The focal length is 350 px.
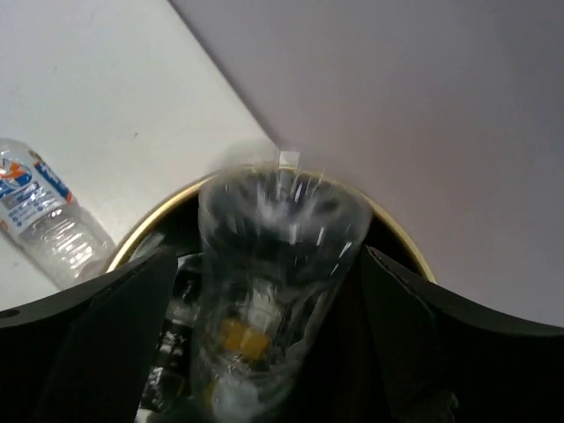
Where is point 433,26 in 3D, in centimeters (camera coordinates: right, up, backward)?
(13.1, 16.5, -29.7)

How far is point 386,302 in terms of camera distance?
0.116 meters

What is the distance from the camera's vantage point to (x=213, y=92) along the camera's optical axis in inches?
20.16

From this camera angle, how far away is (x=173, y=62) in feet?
1.640

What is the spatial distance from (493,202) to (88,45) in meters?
0.531

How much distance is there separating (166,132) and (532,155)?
0.415 m

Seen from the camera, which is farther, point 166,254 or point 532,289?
point 532,289

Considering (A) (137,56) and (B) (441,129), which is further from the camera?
(A) (137,56)

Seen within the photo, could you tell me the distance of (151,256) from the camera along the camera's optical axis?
128 mm

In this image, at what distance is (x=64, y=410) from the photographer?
0.077m

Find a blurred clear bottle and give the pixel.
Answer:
(278, 265)

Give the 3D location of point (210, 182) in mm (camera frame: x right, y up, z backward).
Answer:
(-40, 19, -192)

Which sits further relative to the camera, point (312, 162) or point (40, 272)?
point (312, 162)

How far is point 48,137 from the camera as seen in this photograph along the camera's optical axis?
0.404 m

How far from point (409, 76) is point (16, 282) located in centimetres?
44.9

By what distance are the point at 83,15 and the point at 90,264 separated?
1.158 feet

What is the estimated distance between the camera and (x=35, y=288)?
0.357 metres

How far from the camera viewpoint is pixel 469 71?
0.974ft
